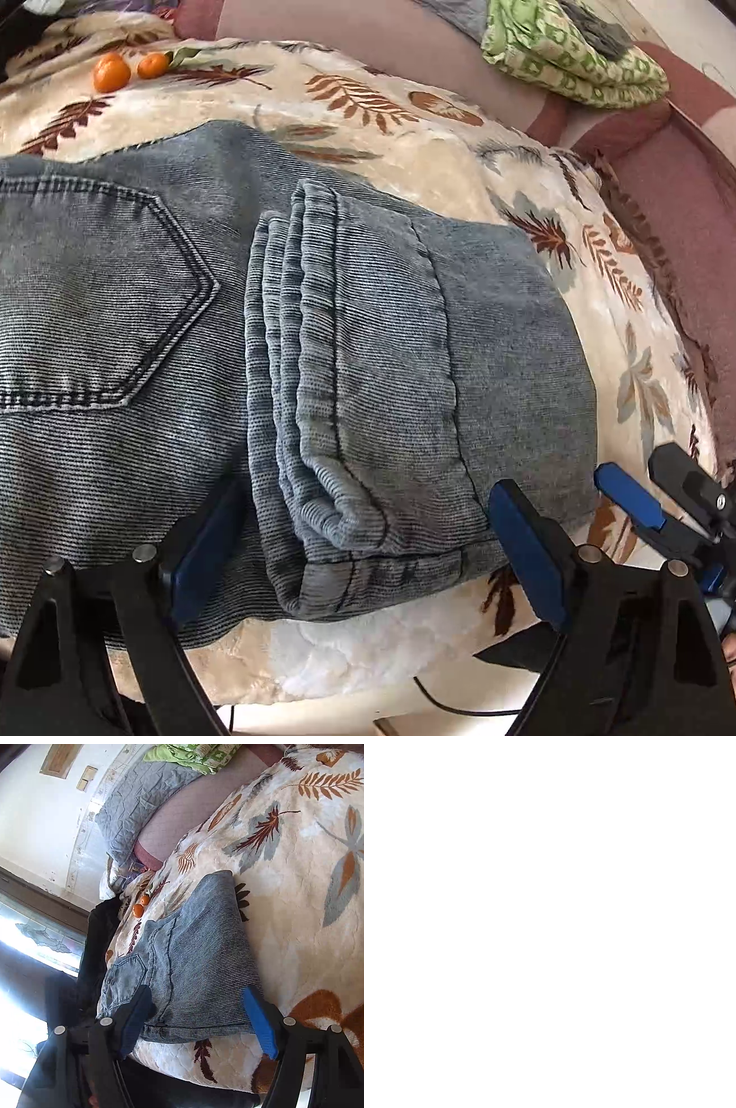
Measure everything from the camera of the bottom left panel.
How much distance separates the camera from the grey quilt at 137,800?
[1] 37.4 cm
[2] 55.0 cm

[2] 55.0 cm

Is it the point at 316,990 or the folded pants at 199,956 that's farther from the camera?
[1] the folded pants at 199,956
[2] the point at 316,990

[1] the folded pants at 199,956

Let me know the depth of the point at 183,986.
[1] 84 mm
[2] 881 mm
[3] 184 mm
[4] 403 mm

[3] 184 mm

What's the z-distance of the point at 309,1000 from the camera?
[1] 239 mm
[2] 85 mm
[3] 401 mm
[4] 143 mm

[2] 85 mm

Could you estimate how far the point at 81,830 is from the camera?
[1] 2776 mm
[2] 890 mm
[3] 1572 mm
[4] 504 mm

[2] 890 mm

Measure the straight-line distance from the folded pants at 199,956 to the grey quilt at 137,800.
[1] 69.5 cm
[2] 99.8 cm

[1] 69.5 cm

